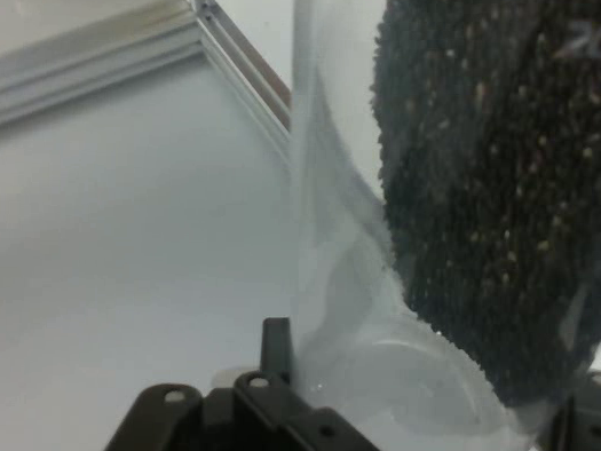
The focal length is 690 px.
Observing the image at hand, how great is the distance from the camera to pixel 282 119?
815mm

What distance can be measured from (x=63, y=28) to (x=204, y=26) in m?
0.252

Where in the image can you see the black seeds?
[509,177]

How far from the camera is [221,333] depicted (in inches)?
27.07

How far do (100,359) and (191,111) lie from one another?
0.364m

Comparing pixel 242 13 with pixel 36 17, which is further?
pixel 36 17

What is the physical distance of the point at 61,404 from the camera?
649 millimetres

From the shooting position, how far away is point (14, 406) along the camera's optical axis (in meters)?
0.649

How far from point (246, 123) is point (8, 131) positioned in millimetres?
308

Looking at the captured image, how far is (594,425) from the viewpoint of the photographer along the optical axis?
118mm

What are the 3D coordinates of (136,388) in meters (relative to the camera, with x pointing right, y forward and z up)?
(-0.155, 0.654, -0.155)

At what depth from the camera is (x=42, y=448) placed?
24.52 inches

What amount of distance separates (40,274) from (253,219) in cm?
23.8

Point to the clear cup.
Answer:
(464,202)

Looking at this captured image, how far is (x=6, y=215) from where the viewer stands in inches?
31.50

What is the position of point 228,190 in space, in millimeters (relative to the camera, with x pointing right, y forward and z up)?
(-85, 810, 41)

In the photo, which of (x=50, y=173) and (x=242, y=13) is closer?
(x=242, y=13)

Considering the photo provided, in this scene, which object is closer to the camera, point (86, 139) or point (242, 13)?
point (242, 13)

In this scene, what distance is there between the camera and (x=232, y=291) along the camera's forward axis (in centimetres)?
72.0
